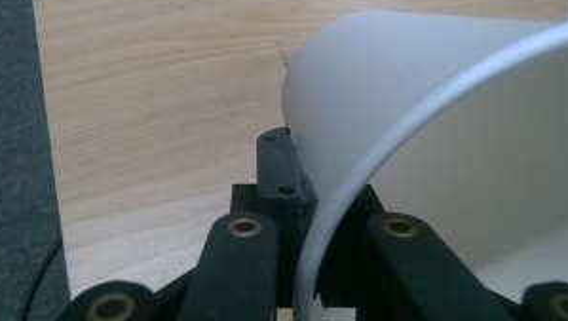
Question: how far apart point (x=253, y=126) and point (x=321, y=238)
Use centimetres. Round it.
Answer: Just about 17 centimetres.

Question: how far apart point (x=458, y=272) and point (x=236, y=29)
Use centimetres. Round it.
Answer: Just about 24 centimetres.

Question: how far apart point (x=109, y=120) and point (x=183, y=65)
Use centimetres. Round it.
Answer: Just about 6 centimetres.

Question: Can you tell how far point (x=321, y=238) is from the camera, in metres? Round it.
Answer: Somewhere near 0.08 metres.

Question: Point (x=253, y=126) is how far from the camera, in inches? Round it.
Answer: Point (x=253, y=126) sits about 10 inches away.

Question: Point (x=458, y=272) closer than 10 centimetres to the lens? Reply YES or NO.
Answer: YES

